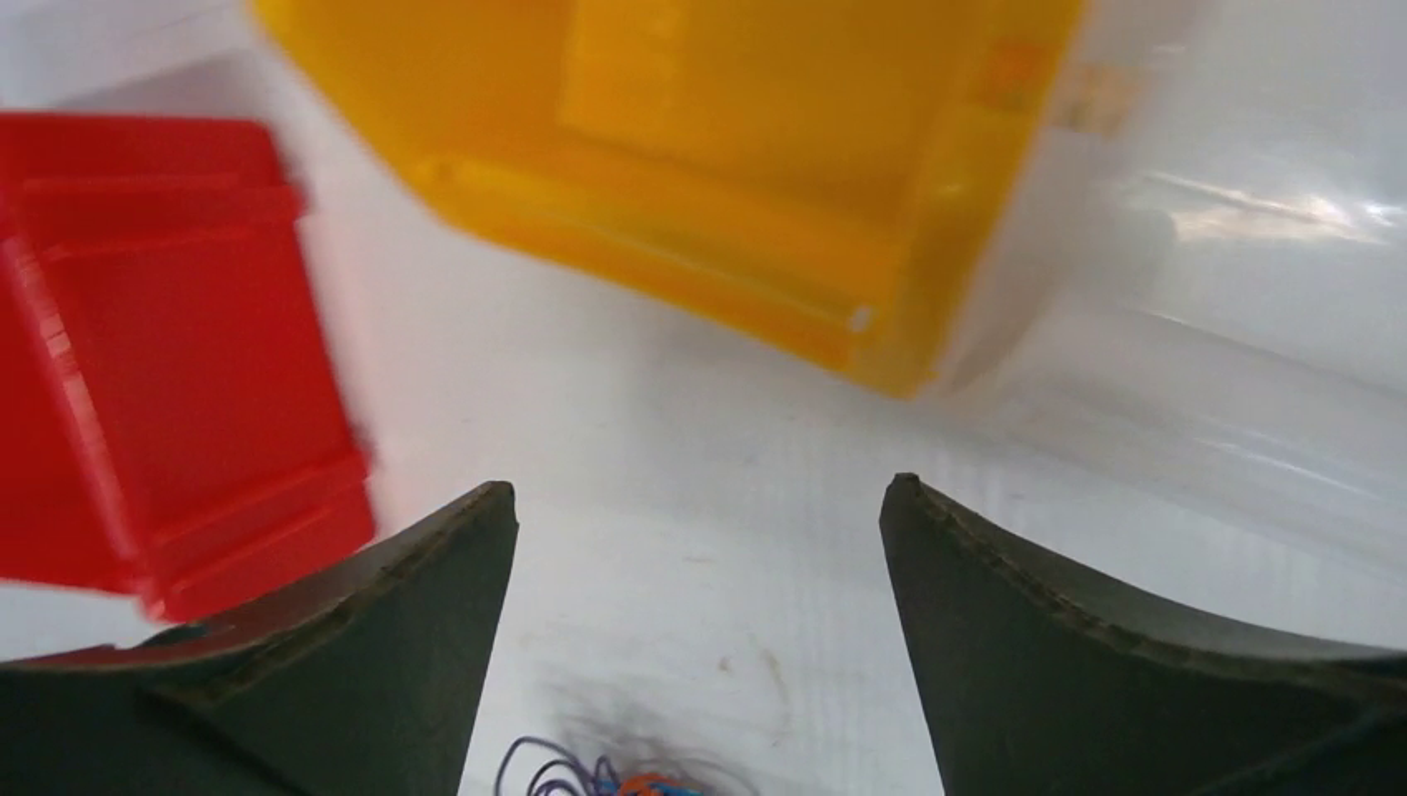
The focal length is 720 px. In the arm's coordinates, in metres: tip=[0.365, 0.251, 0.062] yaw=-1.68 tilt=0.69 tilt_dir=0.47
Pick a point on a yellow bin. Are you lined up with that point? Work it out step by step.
Yellow bin: at (749, 153)
Spot straight below the gripper: (776, 418)
Error right in the picture ≈ -0.007 m
Error up in the picture ≈ 0.067 m
Picture right, in the arm's axes = (cos(yaw), sin(yaw)) = (cos(-1.68), sin(-1.68)) = (-0.109, -0.994)
Picture up, in the arm's axes = (-sin(yaw), cos(yaw)) = (0.994, -0.109)
Move = error right * picture right + error up * picture up = -0.007 * (-0.109, -0.994) + 0.067 * (0.994, -0.109) = (0.067, 0.000) m
Goal = tip + move = (0.365, 0.251) + (0.067, 0.000) = (0.432, 0.251) m
Distance to move = sqrt(0.067^2 + 0.000^2) = 0.067 m
Lined up (within 0.02 m)? 0.067 >= 0.02, so no
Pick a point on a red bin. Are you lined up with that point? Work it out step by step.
Red bin: at (183, 463)
Spot straight below the gripper: (776, 418)
Error right in the picture ≈ -0.151 m
Error up in the picture ≈ -0.015 m
Picture right, in the arm's axes = (cos(yaw), sin(yaw)) = (cos(-1.68), sin(-1.68)) = (-0.109, -0.994)
Picture up, in the arm's axes = (-sin(yaw), cos(yaw)) = (0.994, -0.109)
Move = error right * picture right + error up * picture up = -0.151 * (-0.109, -0.994) + (-0.015) * (0.994, -0.109) = (0.002, 0.152) m
Goal = tip + move = (0.365, 0.251) + (0.002, 0.152) = (0.367, 0.403) m
Distance to move = sqrt(0.002^2 + 0.152^2) = 0.152 m
Lined up (within 0.02 m)? 0.152 >= 0.02, so no
